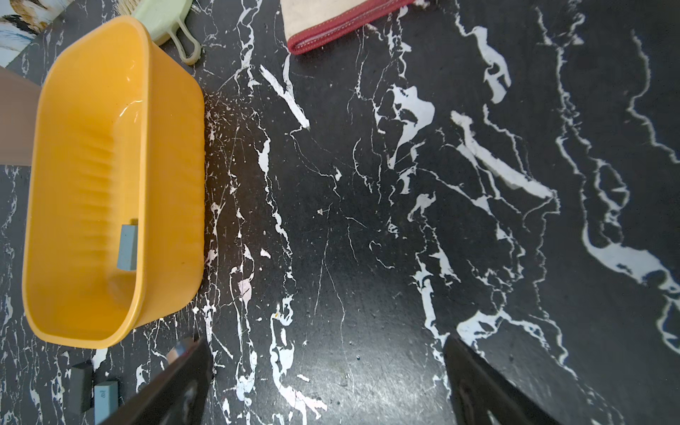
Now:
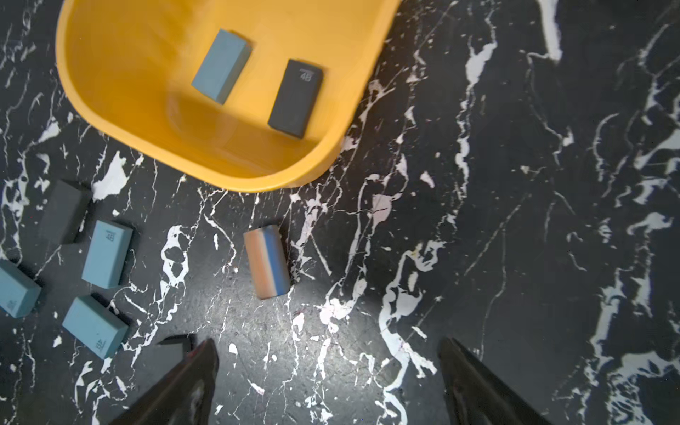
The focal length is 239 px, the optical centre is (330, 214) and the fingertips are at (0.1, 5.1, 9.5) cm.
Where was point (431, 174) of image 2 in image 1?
[266, 249]
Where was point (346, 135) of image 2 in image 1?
[209, 249]
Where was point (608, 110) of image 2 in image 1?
[353, 141]
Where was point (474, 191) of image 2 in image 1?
[296, 246]
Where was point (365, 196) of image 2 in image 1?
[233, 287]
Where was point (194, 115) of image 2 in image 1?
[126, 284]
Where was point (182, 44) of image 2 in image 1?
[108, 243]
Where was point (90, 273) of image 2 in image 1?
out of view
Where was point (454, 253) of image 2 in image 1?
[301, 301]
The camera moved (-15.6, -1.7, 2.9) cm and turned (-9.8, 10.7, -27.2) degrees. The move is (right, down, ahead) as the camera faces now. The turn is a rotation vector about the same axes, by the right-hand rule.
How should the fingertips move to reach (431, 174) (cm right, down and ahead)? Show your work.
Match in image 1: (266, 249)
Lens distortion: small
With the camera's turn undone = (266, 249) rotated by (9.8, -10.7, 27.2) degrees = (217, 164)
Shift in x = 217 - 431 = -214 px
Pixels from centre = 217 - 330 = -113 px
Depth = (focal length × move right - pixels from centre × move ahead) / shift = (239 × (-15.6) - (-113) × 2.9) / (-214) = (-3728.4 - (-327.7)) / (-214) = -3400.7 / (-214) = 15.9 cm
Right of the camera ≈ 6.8 cm
Down from the camera ≈ -2.5 cm
From the fingertips = (right, down, depth) - fingertips = (6.8, -2.5, 15.9) - (0.1, 5.1, 9.5) = (6.7, -7.6, 6.4) cm
Between the fingers? no
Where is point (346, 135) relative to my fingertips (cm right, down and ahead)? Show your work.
Match in image 1: (209, 249)
Lens distortion: small
With the camera's turn undone = (209, 249) rotated by (9.8, -10.7, 27.2) degrees = (153, 132)
Shift in x = 153 - 346 = -193 px
Pixels from centre = 153 - 330 = -177 px
Depth = (focal length × move right - pixels from centre × move ahead) / shift = (239 × (-15.6) - (-177) × 2.9) / (-193) = (-3728.4 - (-513.3)) / (-193) = -3215.1 / (-193) = 16.7 cm
Right of the camera ≈ 1.2 cm
Down from the camera ≈ -5.1 cm
From the fingertips = (right, down, depth) - fingertips = (1.2, -5.1, 16.7) - (0.1, 5.1, 9.5) = (1.1, -10.2, 7.2) cm
Between the fingers? no
